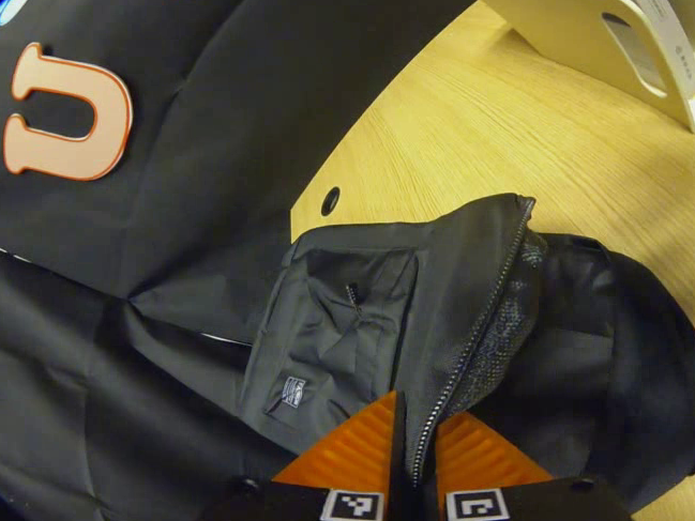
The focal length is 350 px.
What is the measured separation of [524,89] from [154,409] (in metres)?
0.97

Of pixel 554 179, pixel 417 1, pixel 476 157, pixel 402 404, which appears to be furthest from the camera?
pixel 417 1

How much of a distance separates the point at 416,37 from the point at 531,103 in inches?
13.72

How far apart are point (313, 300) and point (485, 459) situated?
0.999 feet

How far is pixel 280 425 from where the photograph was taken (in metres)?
0.35

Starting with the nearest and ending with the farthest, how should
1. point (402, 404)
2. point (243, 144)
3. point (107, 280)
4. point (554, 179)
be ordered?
point (402, 404) → point (554, 179) → point (243, 144) → point (107, 280)

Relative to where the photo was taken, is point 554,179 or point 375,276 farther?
point 375,276

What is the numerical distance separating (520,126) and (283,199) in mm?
563

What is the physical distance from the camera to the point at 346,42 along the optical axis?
1.533 feet

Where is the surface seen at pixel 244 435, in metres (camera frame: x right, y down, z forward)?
(-0.262, 0.467, 0.692)

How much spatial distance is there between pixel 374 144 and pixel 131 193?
0.51 metres

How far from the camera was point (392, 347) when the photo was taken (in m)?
0.28

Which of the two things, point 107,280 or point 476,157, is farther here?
point 107,280

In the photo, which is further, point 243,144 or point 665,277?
point 243,144

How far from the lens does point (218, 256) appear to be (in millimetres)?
849

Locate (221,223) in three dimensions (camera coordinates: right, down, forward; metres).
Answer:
(-0.296, -0.097, 0.755)

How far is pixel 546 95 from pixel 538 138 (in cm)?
6.1

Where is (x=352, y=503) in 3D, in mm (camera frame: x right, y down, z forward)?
(-2, 65, 62)

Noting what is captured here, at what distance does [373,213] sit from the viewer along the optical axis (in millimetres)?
459

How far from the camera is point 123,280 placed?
2.591 feet

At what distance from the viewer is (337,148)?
653mm

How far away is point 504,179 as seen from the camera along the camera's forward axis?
28.5cm

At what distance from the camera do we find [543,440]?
144 millimetres
